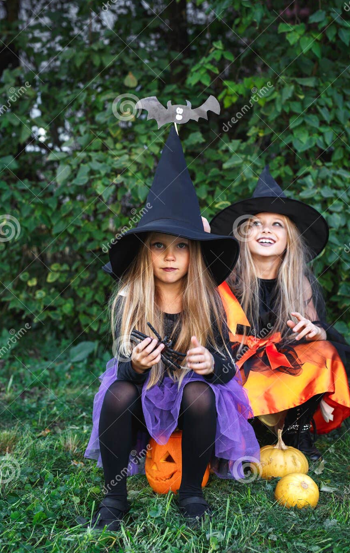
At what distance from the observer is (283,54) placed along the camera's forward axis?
3620 millimetres

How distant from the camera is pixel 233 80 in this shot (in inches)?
163

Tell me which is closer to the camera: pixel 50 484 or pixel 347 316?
pixel 50 484

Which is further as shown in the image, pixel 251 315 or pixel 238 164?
pixel 238 164

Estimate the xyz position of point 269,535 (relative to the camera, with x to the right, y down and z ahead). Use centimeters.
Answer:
(34, 92, 197)

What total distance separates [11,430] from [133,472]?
2.85 ft

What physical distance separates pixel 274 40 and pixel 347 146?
814mm

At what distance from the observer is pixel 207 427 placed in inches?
81.9

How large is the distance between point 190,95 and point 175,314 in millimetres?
2120

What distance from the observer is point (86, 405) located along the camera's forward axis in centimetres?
343

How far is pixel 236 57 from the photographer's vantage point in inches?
160

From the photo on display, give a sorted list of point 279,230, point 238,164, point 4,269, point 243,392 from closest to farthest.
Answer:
point 243,392 < point 279,230 < point 238,164 < point 4,269

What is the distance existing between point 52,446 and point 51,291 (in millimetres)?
1685

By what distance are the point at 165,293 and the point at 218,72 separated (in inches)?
71.6

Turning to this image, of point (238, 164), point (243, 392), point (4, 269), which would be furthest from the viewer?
point (4, 269)

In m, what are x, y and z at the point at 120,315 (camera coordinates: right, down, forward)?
(-0.22, 0.16, 2.31)

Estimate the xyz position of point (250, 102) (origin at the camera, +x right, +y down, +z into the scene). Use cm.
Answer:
(49, -112, 371)

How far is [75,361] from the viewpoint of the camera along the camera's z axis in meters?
4.05

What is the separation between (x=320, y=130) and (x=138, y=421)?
7.50 ft

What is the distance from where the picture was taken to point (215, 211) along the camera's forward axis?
365 centimetres

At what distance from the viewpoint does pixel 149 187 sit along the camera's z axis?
379cm

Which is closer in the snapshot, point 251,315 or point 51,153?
point 251,315

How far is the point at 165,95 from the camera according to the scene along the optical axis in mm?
3906
